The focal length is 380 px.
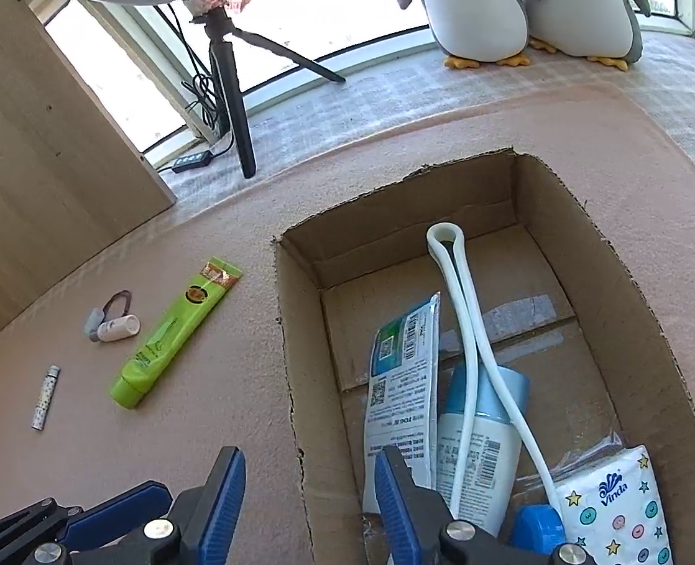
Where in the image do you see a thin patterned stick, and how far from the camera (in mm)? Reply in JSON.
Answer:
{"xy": [46, 396], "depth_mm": 335}

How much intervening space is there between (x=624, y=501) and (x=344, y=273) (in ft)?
0.714

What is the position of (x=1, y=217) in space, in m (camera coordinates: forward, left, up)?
(0.386, 0.489, 0.128)

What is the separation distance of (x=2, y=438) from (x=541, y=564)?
2.063 feet

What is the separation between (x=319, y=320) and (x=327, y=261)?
40mm

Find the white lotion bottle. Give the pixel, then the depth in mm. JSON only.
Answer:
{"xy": [478, 449], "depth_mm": 154}

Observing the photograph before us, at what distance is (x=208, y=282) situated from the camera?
32.1 cm

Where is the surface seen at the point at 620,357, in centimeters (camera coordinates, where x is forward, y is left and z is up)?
(16.0, -14.2, -3.0)

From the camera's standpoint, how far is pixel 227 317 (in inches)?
11.83

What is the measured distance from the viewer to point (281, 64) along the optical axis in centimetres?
48.3

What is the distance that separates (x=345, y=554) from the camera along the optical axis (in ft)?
0.479

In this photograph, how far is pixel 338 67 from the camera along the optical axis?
0.467 metres

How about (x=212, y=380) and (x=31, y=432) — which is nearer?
(x=212, y=380)

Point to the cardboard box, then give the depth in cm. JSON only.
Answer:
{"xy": [301, 424], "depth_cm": 16.5}

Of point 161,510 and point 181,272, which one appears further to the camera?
point 181,272

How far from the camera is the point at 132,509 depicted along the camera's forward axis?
129 millimetres

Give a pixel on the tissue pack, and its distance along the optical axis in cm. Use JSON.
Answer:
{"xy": [618, 524], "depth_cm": 11.1}

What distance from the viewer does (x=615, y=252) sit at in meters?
0.154

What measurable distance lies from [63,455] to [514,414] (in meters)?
0.410

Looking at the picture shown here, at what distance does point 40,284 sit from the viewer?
1.570 ft

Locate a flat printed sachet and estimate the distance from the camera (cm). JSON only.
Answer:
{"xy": [400, 375], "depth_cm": 19.2}

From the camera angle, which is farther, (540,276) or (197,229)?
(197,229)
